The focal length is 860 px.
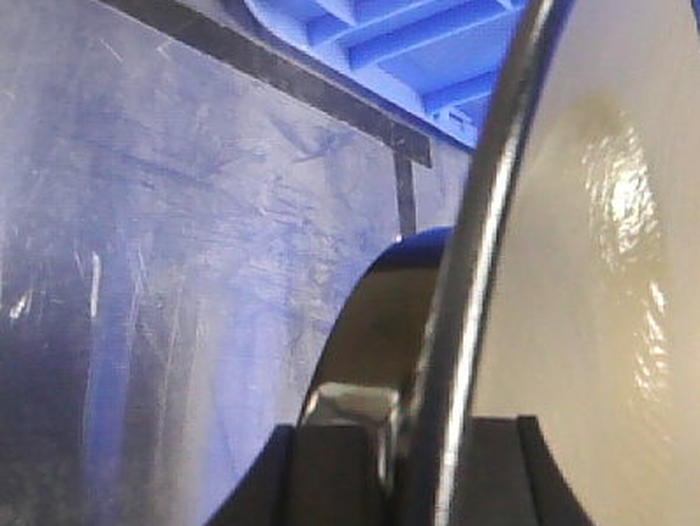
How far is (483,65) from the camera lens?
39.6cm

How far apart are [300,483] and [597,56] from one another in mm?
104

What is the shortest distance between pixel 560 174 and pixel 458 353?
0.10m

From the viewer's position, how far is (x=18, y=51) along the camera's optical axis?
0.851ft

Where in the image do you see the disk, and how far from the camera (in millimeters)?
[614,272], 207 millimeters

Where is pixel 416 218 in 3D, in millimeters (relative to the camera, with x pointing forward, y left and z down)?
(440, -34, -23)

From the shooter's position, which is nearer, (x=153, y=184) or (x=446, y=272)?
(x=446, y=272)

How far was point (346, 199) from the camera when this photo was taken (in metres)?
0.39

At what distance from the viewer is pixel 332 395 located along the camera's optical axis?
11.1cm

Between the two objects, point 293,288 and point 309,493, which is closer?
point 309,493

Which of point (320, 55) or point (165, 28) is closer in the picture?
point (165, 28)

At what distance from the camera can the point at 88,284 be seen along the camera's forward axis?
10.05 inches

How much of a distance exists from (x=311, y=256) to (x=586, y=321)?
0.581ft

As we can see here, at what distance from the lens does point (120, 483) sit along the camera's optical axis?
0.25 m

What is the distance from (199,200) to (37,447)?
0.352 feet

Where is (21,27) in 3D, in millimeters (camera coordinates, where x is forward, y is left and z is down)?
(262, 96, -69)

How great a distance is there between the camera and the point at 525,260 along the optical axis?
0.16 metres

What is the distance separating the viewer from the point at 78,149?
0.27 metres
